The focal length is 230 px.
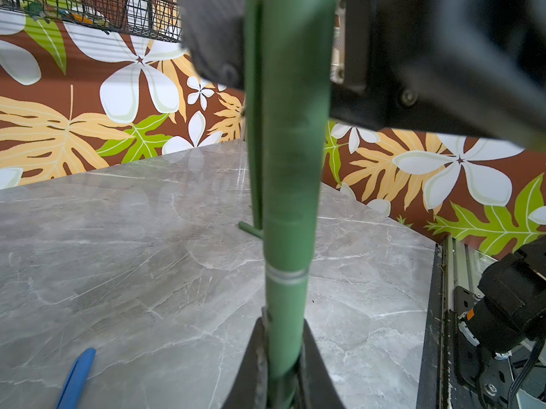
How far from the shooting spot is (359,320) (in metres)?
0.358

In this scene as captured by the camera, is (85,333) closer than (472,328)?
Yes

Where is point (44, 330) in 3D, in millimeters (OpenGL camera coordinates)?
(-259, -134, -270)

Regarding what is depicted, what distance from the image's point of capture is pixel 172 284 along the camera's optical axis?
0.346 metres

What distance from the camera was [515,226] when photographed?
51.8 centimetres

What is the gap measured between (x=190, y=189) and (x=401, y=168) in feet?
1.830

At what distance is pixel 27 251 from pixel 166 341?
0.249 metres

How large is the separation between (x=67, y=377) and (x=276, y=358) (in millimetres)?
298

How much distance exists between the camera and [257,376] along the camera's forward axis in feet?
0.214

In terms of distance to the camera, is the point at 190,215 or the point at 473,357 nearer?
the point at 473,357

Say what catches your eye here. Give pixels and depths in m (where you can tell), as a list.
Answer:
- green cap [290, 123]
- counter [95, 265]: 0.346 m
- green pen [285, 329]

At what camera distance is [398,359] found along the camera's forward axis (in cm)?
32.2

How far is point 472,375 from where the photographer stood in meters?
0.314

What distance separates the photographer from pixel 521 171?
0.481 metres

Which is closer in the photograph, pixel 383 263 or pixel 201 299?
pixel 201 299

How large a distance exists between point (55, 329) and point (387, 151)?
0.724m

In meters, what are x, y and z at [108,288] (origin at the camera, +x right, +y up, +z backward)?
(-0.225, -0.107, -0.323)

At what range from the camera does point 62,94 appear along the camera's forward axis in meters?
0.438
